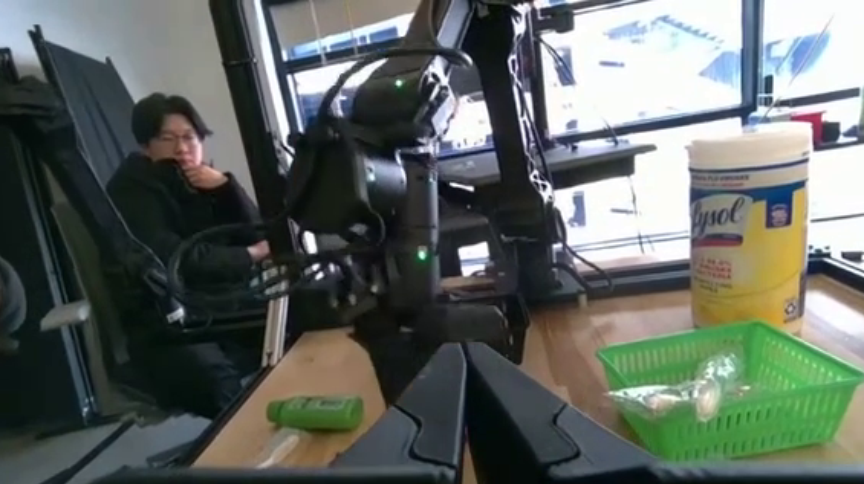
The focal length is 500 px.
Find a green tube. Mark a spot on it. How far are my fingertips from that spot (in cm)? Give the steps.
Where the fingertips would meet: at (469, 359), depth: about 10.9 cm
Green tube: at (306, 413), depth: about 47.8 cm
Forward = object depth - fingertip depth = 47.8 - 10.9 = 36.9 cm
Right of the fingertips: about -12.2 cm
Down from the fingertips: about 11.5 cm
Distance = sqrt(forward^2 + right^2 + down^2) = sqrt(36.9^2 + (-12.2)^2 + 11.5^2) = 40.5 cm
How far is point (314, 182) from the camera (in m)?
0.333
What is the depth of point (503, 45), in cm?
55.4
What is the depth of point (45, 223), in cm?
214.6
